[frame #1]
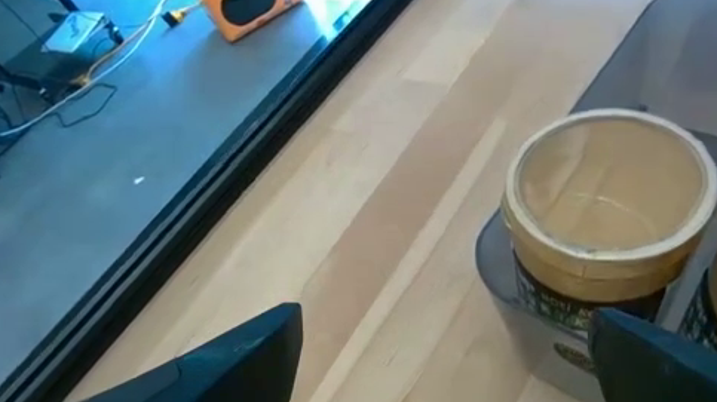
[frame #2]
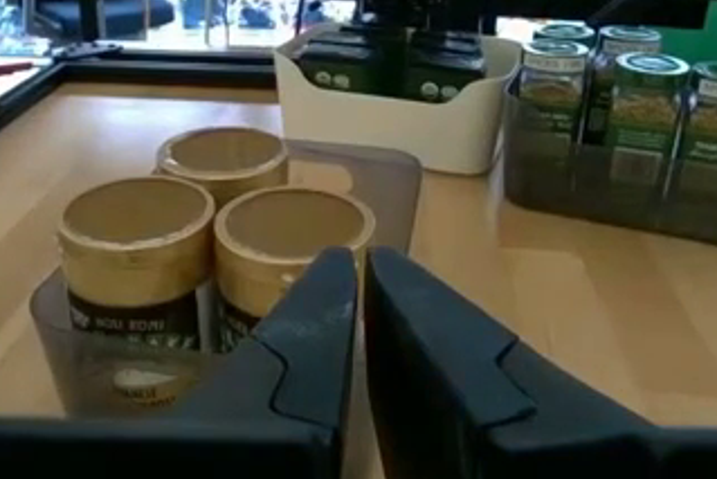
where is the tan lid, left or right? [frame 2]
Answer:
left
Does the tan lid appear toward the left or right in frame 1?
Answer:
right
